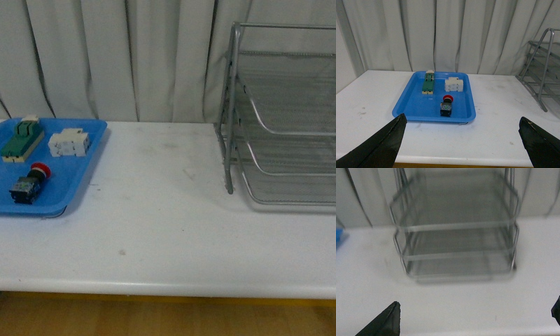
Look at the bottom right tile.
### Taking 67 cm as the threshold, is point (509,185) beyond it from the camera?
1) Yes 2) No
2)

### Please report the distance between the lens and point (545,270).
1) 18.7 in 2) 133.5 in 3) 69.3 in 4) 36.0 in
1)

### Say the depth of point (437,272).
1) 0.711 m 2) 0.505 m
2)

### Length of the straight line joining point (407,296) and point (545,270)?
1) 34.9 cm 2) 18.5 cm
1)

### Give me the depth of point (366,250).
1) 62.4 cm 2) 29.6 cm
1)

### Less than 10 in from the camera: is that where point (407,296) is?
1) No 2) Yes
1)

